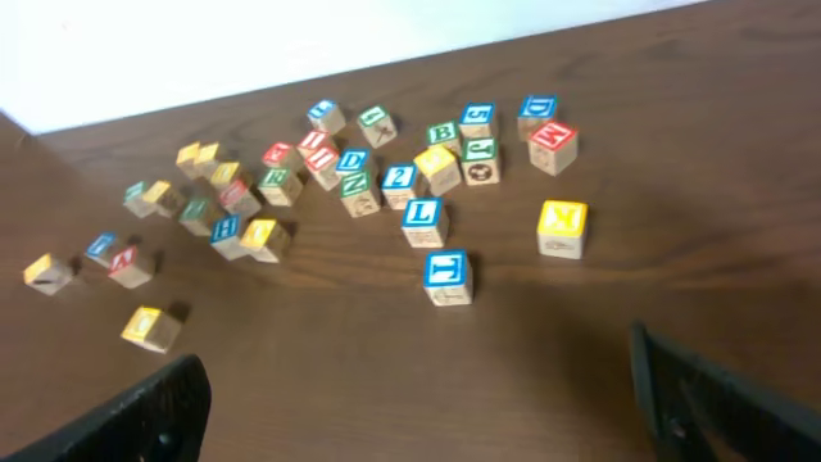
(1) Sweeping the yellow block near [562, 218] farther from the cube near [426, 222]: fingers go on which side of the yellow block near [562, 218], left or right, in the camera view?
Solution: left
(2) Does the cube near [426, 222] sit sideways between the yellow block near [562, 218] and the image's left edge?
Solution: yes
